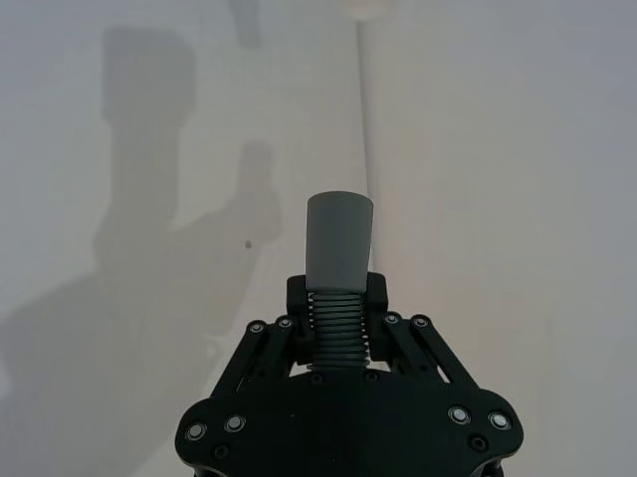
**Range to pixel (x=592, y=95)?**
29.2 cm

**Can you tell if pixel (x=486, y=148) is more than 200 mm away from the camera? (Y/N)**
Y

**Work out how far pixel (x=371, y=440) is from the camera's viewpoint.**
9.4 cm

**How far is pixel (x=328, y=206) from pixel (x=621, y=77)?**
26.5 cm

